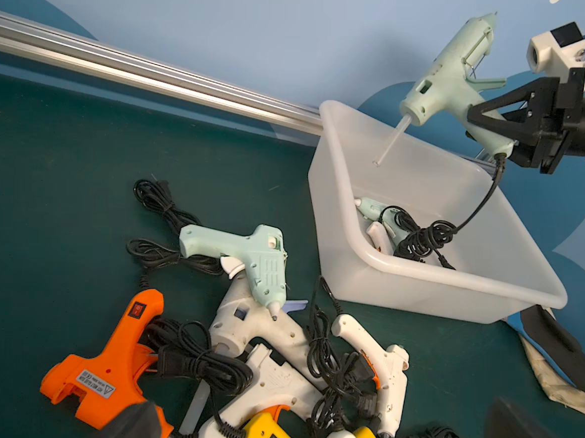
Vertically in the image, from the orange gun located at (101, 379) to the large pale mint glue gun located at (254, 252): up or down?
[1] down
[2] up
[2] up
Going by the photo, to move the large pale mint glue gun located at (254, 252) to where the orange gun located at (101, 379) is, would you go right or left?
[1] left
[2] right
[1] left
